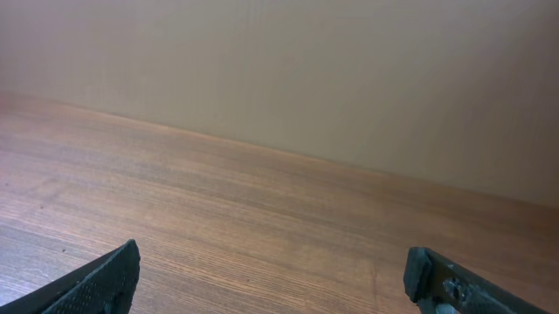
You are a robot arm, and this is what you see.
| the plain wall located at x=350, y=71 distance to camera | 55.7 centimeters |
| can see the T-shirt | No |
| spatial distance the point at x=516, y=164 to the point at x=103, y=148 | 81.2 centimeters |
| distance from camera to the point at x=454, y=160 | 58.3 centimeters |
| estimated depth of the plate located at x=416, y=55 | Not in this picture |
